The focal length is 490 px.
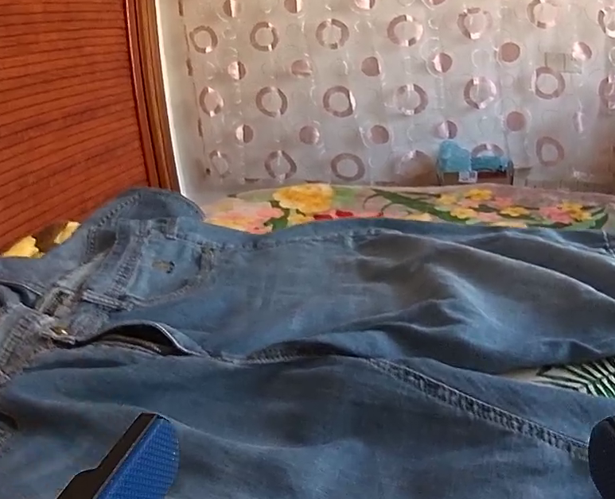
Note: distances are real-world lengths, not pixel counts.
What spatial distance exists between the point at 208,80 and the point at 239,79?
16.7 centimetres

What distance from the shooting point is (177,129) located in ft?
8.060

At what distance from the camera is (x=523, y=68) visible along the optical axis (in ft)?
6.108

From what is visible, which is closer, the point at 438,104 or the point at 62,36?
the point at 62,36

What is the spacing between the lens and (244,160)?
2.380 metres

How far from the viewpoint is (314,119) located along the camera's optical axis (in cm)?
221.4

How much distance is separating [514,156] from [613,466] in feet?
6.861

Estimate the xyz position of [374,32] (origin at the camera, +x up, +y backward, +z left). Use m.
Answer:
(0.941, -2.018, -0.261)

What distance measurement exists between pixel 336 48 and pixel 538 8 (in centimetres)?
87.9

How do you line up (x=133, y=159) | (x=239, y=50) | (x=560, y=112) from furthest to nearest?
(x=239, y=50), (x=560, y=112), (x=133, y=159)

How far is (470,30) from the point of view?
1895mm

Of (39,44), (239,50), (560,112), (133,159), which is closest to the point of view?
(39,44)

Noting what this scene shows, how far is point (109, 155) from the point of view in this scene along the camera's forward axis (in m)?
1.343

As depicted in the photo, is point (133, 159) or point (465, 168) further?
point (465, 168)

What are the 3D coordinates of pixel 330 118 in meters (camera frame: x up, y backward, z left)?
(0.581, -2.191, -0.092)

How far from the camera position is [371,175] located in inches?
86.94

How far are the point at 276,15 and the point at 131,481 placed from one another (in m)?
2.316

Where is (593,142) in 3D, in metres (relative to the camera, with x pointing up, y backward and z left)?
(0.469, -1.813, -1.163)

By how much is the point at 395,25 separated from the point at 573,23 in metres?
0.753

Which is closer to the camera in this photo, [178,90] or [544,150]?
[544,150]

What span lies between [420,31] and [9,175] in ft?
5.473

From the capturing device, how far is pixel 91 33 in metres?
1.221

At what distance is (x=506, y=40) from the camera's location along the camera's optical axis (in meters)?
1.853
